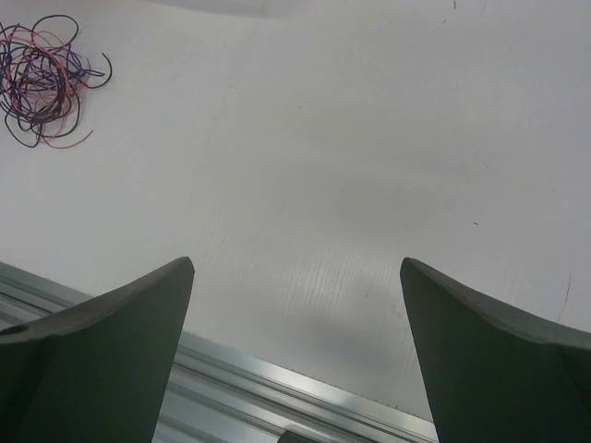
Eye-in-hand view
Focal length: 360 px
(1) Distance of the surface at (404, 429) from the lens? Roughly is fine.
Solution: Estimated at 31 cm.
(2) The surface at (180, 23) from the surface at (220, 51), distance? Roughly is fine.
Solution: Straight line: 7 cm.
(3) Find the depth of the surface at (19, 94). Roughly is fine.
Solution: Approximately 45 cm.
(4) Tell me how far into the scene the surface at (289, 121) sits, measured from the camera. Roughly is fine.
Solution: It's roughly 39 cm from the lens.
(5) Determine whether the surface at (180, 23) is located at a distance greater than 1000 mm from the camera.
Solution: No.
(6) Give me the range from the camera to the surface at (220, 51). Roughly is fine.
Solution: About 43 cm.
